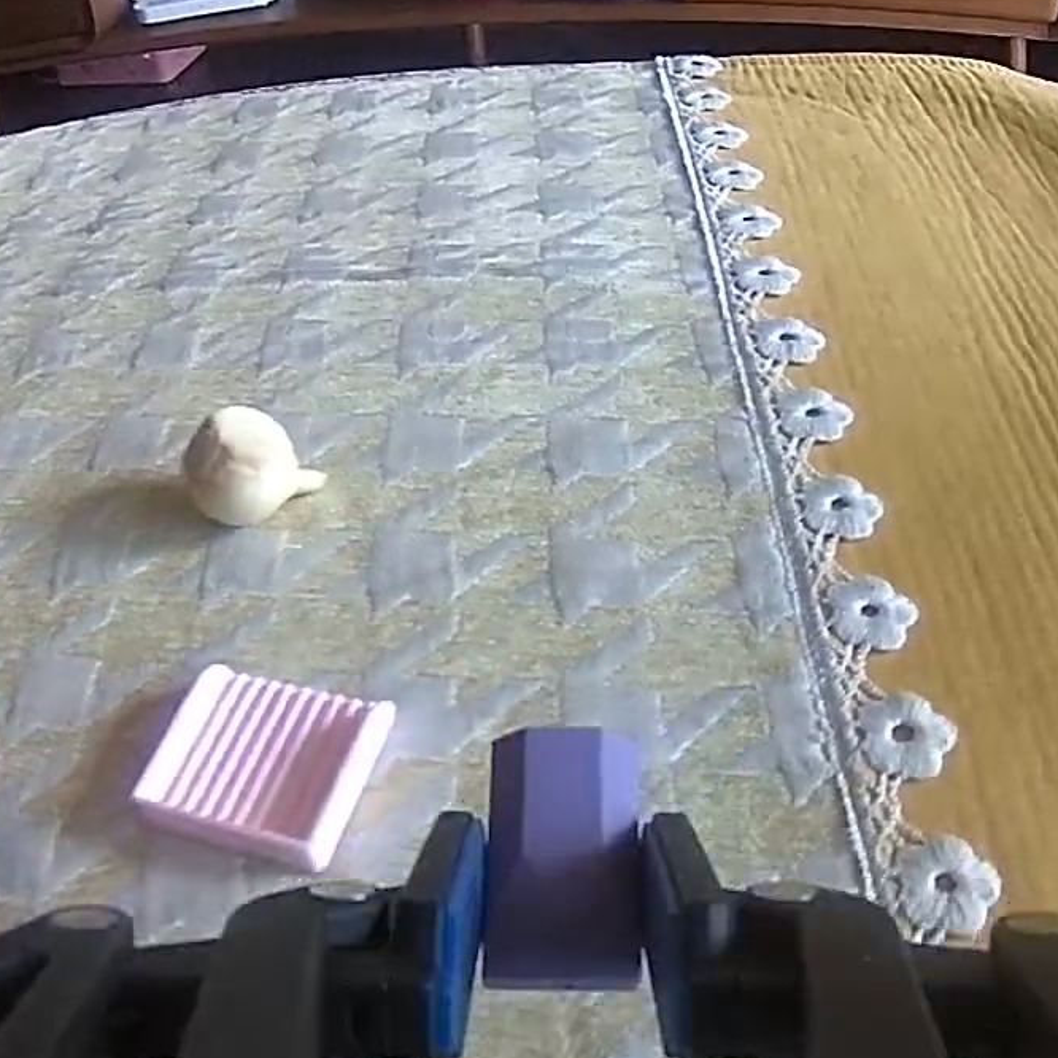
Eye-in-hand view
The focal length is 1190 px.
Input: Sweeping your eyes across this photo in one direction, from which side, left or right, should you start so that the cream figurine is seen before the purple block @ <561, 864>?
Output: Left.
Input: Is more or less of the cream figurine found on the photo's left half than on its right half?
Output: More.
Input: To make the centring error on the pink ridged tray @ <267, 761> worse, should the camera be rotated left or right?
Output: Right.
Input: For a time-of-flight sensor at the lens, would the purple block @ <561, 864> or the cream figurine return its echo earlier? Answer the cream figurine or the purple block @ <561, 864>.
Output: The purple block.
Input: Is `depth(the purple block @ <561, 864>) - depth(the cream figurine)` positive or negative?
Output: Negative.
